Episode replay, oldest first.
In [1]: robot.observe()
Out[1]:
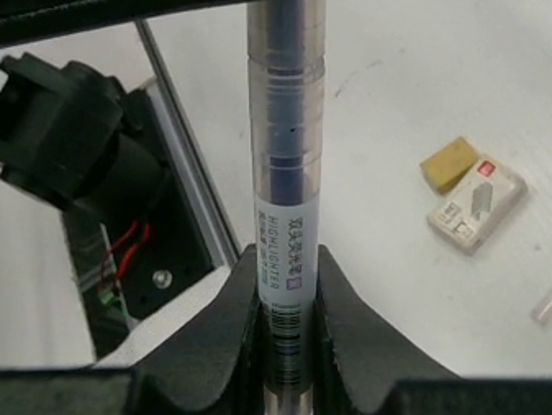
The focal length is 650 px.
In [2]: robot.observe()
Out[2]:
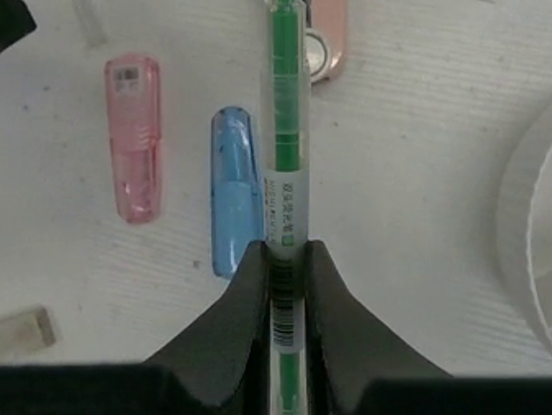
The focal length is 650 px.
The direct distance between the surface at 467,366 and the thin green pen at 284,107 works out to 23.3 cm.
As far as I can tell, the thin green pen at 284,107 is 12.7 cm from the camera.
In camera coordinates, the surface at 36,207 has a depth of 34.7 cm.
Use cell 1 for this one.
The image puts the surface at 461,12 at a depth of 44.4 cm.
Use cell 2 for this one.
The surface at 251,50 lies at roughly 32.3 cm from the camera.
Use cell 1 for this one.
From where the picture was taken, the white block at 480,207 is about 36.9 cm away.
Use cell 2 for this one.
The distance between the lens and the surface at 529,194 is 22.0 cm.
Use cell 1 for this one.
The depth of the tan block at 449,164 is 39.1 cm.
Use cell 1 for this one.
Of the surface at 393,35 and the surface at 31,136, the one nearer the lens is the surface at 31,136.
